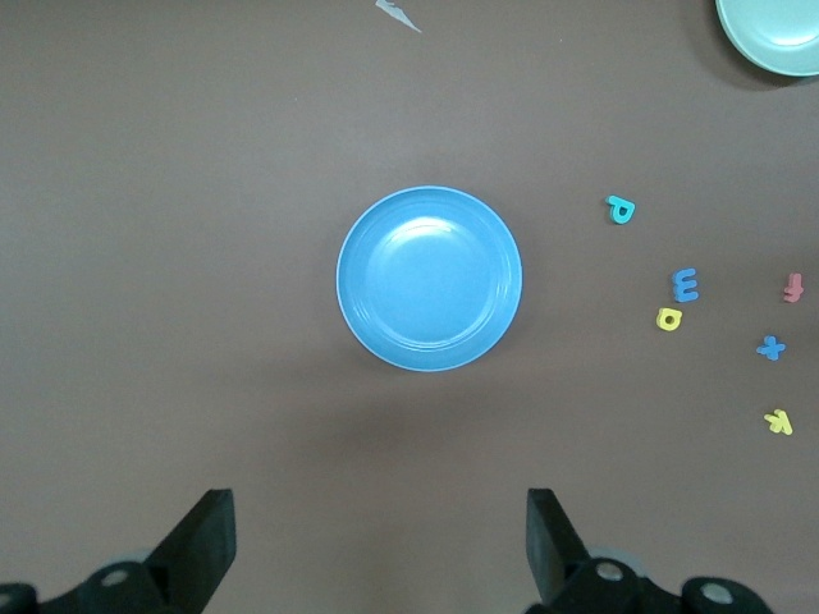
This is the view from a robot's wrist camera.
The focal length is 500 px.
For the arm to point straight at the blue plate near [430, 274], its up/down shift in the gripper's own frame is 2.8 in up.
Along where the gripper points, the separation between its tips and the blue plate near [430, 274] is 15.3 in.
The side-to-side move that centers the gripper on the blue plate near [430, 274] is 1.1 in to the right.
